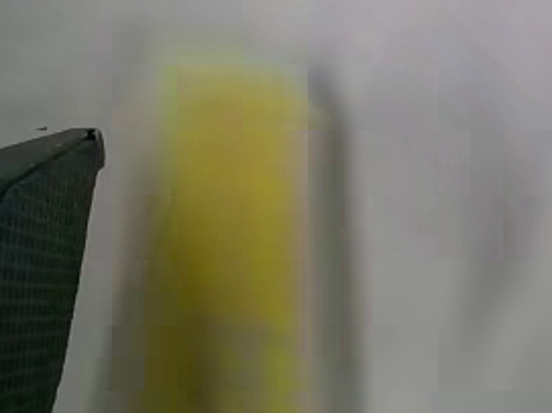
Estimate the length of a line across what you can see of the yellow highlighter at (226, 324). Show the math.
True size ~ 2.1 cm
Edge pixels: (143, 323), (300, 326)
Size in the image = sqrt((300 - 143)**2 + (326 - 323)**2) = 157 px
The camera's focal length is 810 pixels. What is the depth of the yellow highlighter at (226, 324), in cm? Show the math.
Distance from the camera = focal length * true size / size in the image = 810 * 2.1 / 157 = 10.8 cm
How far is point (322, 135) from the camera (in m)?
0.123
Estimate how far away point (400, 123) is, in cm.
12.6
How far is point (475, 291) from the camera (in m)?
0.118
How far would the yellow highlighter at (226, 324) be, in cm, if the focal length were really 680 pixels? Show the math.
Distance from the camera = focal length * true size / size in the image = 680 * 2.1 / 157 = 9.1 cm
